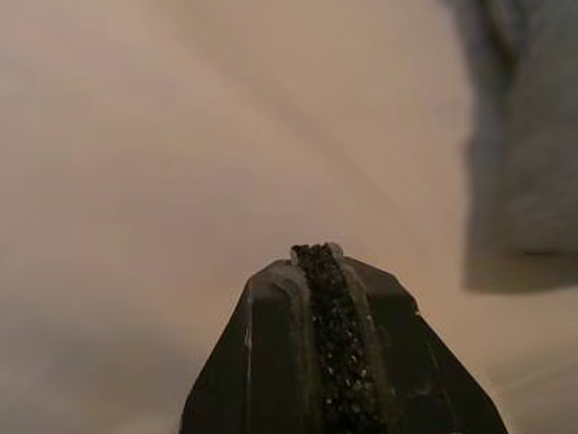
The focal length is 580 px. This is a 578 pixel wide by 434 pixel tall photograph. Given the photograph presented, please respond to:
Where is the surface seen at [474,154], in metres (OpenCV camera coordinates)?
(0.081, -0.027, 0.258)

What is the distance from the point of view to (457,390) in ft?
0.225

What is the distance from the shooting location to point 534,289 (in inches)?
9.10

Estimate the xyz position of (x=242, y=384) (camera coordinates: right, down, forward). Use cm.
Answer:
(-0.5, 2.0, 6.9)

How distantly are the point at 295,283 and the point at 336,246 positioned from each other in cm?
1.3

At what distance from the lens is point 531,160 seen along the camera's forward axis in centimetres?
22.5

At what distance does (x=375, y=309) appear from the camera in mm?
77

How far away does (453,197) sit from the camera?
0.245 m

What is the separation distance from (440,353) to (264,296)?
0.080 feet

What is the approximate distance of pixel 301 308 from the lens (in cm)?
7.8

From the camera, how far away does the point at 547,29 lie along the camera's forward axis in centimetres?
24.2

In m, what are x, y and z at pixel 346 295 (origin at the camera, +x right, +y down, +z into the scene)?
(0.008, 0.011, 0.080)

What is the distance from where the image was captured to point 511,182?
235 mm

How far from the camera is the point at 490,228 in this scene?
0.787 feet
